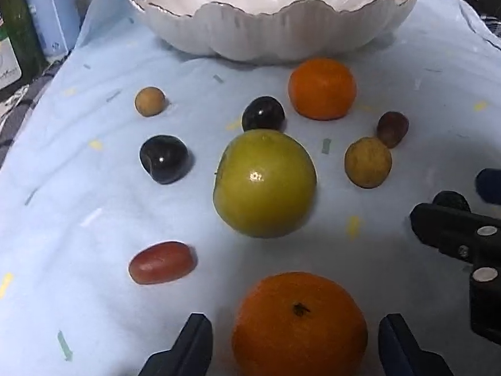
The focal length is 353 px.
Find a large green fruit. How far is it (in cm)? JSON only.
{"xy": [265, 185], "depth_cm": 14.1}
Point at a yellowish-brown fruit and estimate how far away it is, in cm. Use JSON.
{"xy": [368, 162], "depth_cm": 17.7}
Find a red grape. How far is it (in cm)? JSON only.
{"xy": [162, 262], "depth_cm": 14.6}
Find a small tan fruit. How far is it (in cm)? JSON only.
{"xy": [150, 101], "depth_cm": 22.7}
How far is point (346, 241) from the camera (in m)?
0.165
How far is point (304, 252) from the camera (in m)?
0.161
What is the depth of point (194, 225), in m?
0.171
